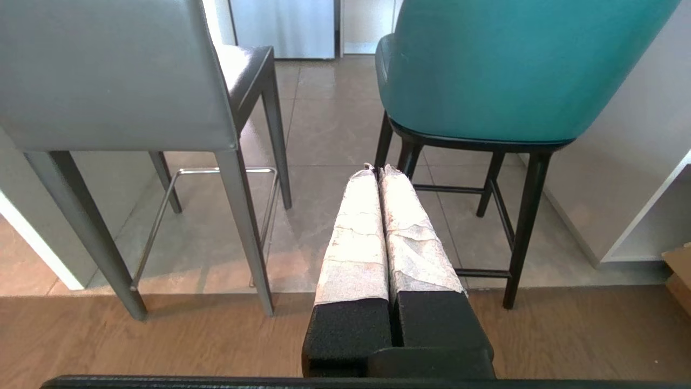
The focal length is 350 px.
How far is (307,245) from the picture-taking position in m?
1.10

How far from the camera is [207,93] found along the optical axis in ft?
1.71

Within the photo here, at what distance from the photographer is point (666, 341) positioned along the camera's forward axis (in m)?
0.89

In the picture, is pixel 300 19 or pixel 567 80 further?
pixel 300 19

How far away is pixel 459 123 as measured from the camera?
1.890 ft

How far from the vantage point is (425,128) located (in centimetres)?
60.1

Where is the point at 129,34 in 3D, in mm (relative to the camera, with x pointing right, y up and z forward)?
(-290, 220, 458)

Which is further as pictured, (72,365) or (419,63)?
(72,365)

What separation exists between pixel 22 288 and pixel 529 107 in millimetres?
1328

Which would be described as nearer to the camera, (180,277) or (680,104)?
(680,104)

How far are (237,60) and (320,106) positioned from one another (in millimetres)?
1004

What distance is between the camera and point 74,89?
50.6 cm

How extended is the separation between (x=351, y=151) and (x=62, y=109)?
3.464ft

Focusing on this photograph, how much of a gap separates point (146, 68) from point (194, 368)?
68.7 centimetres

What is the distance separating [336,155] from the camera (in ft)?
4.77

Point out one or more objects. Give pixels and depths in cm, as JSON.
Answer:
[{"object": "teal stool", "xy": [512, 64], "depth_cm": 48.3}, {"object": "grey stool", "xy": [107, 75], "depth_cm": 49.4}]

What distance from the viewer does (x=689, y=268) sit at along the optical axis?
86.1 cm

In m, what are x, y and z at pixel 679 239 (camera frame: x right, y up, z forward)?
(0.926, -0.113, 0.955)
